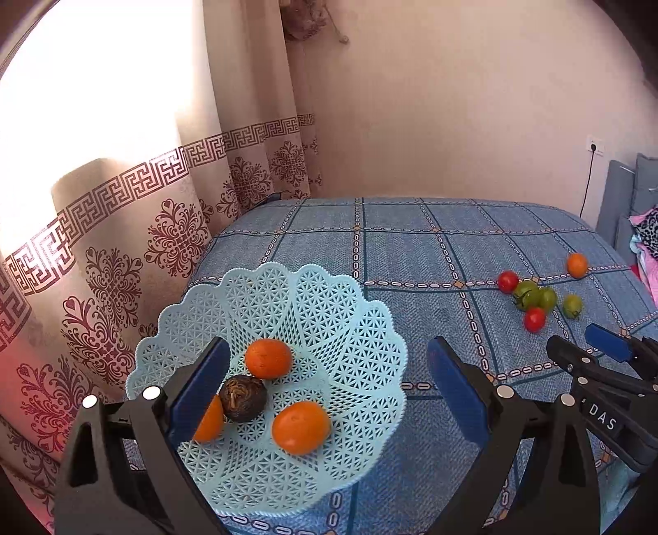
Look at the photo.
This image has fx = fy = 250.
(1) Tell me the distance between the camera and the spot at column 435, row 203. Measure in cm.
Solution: about 47.0 centimetres
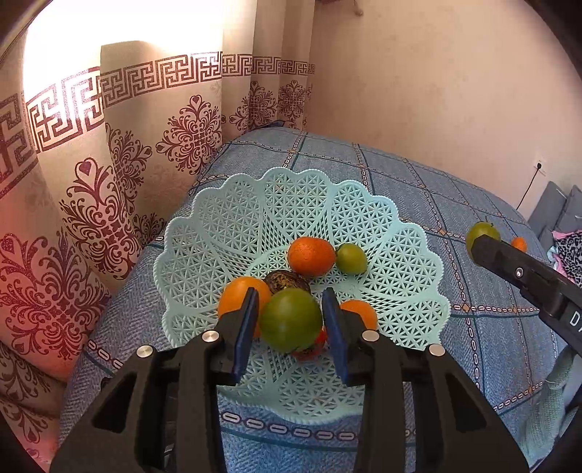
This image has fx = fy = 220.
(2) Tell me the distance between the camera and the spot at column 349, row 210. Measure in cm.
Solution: about 22.5 centimetres
